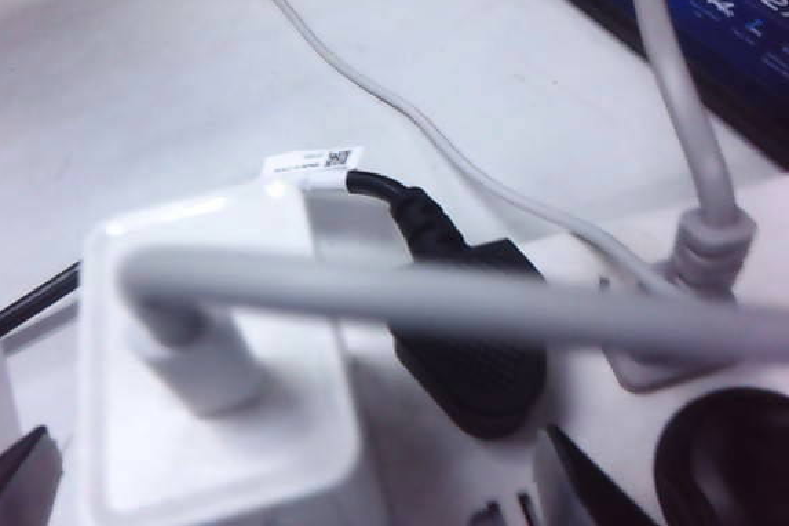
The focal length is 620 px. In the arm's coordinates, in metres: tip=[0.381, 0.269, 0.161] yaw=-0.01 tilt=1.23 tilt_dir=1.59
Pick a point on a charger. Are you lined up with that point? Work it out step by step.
Charger: pixel (223, 361)
Spot straight below the gripper: (297, 437)
Offset right in the picture ≈ -0.004 m
Offset up in the picture ≈ -0.002 m
Picture right, in the arm's axes = (cos(yaw), sin(yaw)) = (cos(-0.01), sin(-0.01)) = (1.000, -0.010)
Picture up, in the arm's axes = (-sin(yaw), cos(yaw)) = (0.010, 1.000)
Move = offset right × picture right + offset up × picture up = -0.004 × (1.000, -0.010) + (-0.002) × (0.010, 1.000) = (-0.004, -0.002) m
Goal = tip + move = (0.381, 0.269) + (-0.004, -0.002) = (0.377, 0.267) m
Length of the move = √((-0.004)² + (-0.002)²) = 0.004 m
Lined up (within 0.02 m)? 0.004 < 0.02, so yes
